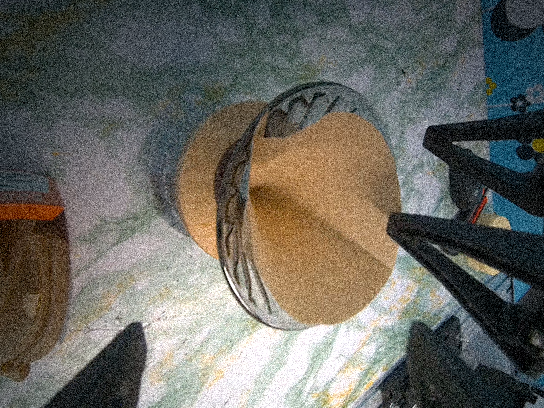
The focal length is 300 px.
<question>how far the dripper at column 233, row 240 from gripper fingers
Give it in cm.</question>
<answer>3.7</answer>
